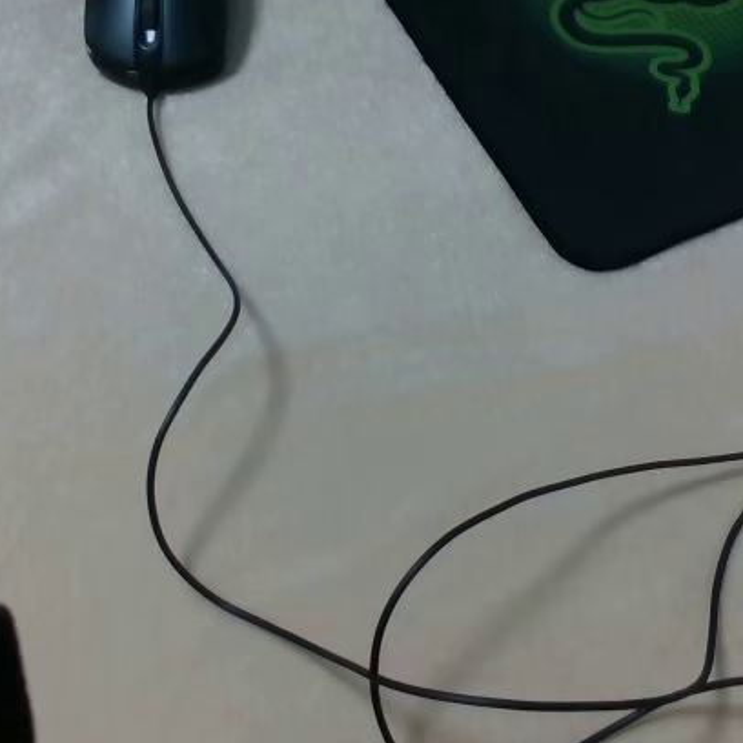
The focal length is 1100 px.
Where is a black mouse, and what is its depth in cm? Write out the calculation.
Pixel: (155, 10)
Edge pixels: (84, 24), (226, 24)
Apparent size = 226 − 84 = 142 px
Real size ≈ 5.8 cm
Distance from the camera = focal length × real size / apparent size = 1100 × 5.8 / 142 = 44.9 cm
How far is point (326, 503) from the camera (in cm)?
36.7
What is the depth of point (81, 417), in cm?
38.4
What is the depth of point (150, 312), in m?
0.407
